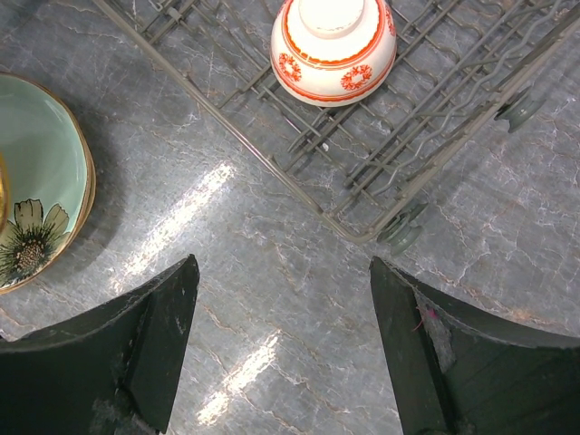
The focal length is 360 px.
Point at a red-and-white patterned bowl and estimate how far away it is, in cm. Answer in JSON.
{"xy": [333, 50], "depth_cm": 27.4}
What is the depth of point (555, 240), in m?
0.32
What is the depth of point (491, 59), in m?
0.31
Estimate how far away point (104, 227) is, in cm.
34.1
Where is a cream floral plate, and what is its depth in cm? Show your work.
Pixel: (49, 168)
Opposite edges: (48, 91), (48, 265)
Apparent size = 265 - 91 = 174 px
True size: about 15.7 cm
Depth = focal length * true size / apparent size = 360 * 15.7 / 174 = 32.5 cm
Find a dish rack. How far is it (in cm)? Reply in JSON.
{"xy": [359, 162], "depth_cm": 32.9}
